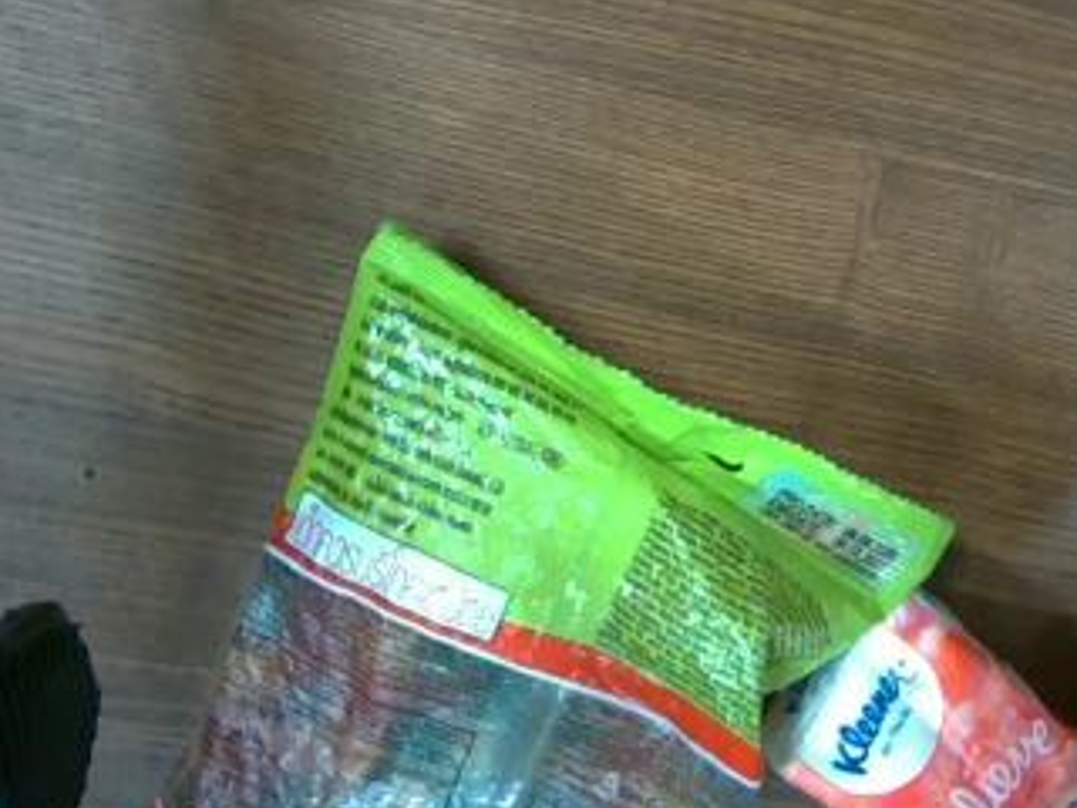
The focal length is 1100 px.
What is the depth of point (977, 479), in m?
0.280
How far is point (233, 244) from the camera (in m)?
0.252
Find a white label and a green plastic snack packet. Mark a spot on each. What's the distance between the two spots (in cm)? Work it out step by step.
White label: pixel (866, 732), depth: about 24.4 cm
Green plastic snack packet: pixel (577, 560), depth: about 22.2 cm
Offset across the image: about 7.7 cm
Depth offset = 24.4 - 22.2 = 2.2 cm
Straight-line distance = sqrt(offset across the image^2 + depth offset^2) = sqrt(7.7^2 + 2.2^2) = 8.0 cm
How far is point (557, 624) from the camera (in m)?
0.223
